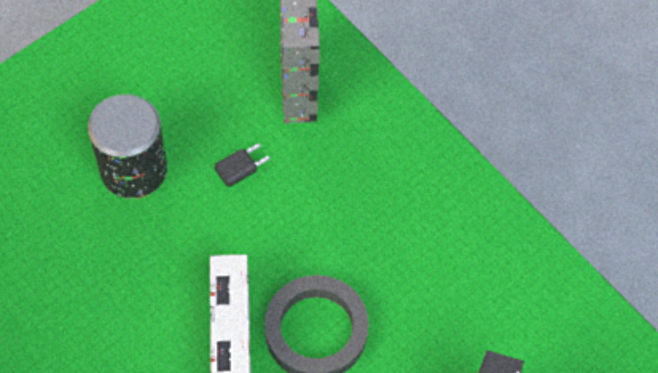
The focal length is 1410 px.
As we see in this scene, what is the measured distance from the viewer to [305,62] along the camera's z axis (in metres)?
1.48

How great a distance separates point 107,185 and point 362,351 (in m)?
0.33

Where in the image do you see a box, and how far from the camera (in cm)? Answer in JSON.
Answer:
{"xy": [300, 50], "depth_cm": 145.5}

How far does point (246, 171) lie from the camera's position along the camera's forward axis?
155.3cm

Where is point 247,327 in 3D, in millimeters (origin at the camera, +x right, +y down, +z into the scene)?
(-80, 139, 1404)

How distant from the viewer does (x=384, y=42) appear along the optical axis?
246.3cm

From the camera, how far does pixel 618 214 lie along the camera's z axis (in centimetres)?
232.9

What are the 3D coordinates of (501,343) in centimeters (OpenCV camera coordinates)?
(18.2, 16.6, 149.0)

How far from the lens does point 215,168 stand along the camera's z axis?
1556 mm

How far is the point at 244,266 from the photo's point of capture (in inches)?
56.38

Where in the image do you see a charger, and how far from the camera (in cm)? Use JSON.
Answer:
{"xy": [238, 166], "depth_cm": 155.4}

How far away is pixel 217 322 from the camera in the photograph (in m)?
1.41

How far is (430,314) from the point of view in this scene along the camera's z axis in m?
1.50
